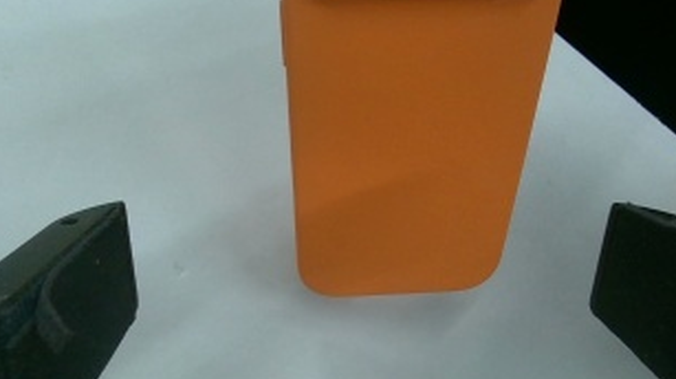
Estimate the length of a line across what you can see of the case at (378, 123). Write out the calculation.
Physical span ~ 7.4 cm
Edges: (289, 123), (531, 123)
Apparent span = 531 - 289 = 242 px
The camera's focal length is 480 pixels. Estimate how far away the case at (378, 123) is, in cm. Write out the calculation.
Distance = focal length * physical span / apparent span = 480 * 7.4 / 242 = 14.7 cm
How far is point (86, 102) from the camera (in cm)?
21.5
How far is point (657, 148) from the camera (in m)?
0.372
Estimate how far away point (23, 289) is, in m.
0.062
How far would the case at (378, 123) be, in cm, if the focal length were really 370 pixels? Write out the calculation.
Distance = focal length * physical span / apparent span = 370 * 7.4 / 242 = 11.3 cm
